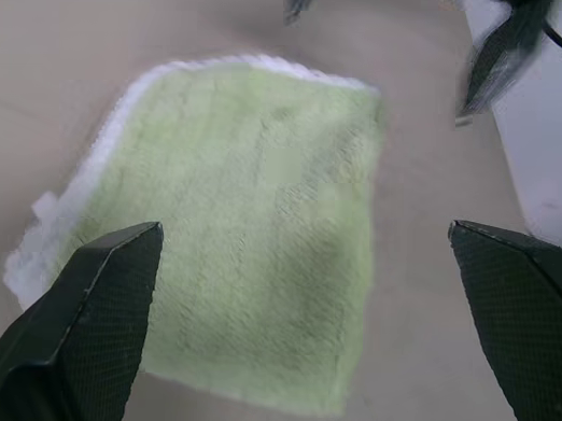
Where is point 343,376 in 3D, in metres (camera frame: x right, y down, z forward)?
(0.024, 0.065, 0.167)

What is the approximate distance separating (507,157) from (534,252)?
25.7 cm

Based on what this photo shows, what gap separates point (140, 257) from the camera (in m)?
0.09

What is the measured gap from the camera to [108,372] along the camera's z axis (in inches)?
2.73

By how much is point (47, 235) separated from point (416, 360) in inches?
6.30

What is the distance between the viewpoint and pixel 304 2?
166 mm

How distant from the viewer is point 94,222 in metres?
0.17

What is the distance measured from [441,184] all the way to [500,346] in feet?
0.63

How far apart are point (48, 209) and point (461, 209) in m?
0.22

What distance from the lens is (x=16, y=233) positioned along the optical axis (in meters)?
0.16

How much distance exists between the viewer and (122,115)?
20.5 centimetres

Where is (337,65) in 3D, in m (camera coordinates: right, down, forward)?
(0.039, -0.100, 0.292)

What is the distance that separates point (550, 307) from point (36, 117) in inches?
8.33

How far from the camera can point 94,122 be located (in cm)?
20.3

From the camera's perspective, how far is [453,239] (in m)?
0.10

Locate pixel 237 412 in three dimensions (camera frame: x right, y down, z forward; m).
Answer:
(-0.015, 0.070, 0.147)

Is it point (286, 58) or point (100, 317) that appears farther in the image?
point (286, 58)

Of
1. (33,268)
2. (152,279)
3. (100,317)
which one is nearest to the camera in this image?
(100,317)

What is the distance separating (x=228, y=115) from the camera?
0.727 ft

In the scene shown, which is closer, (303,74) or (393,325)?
(393,325)

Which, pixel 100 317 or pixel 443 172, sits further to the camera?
pixel 443 172

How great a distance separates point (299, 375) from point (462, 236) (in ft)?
0.30

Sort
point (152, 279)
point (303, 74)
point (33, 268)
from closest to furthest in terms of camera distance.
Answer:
point (152, 279) → point (33, 268) → point (303, 74)
